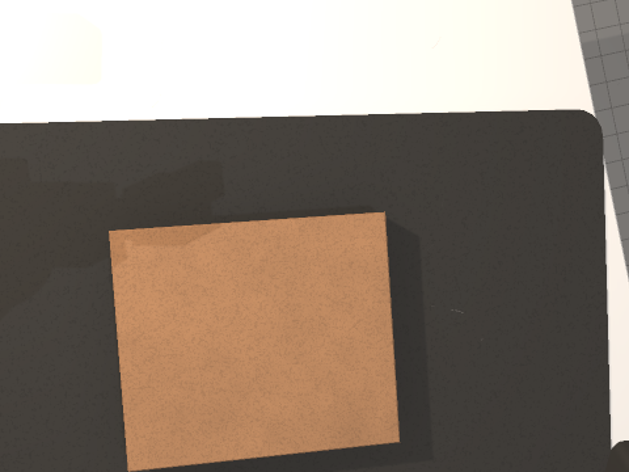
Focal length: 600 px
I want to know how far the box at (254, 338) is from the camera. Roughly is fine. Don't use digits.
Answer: Fourteen inches.
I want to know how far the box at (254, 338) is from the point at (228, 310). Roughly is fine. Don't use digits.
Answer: One inch.
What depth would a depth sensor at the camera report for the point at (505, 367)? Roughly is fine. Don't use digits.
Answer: Fifteen inches.
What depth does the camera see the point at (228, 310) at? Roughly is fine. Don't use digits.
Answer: Fourteen inches.
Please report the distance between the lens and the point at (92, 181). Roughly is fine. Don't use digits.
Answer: Fourteen inches.
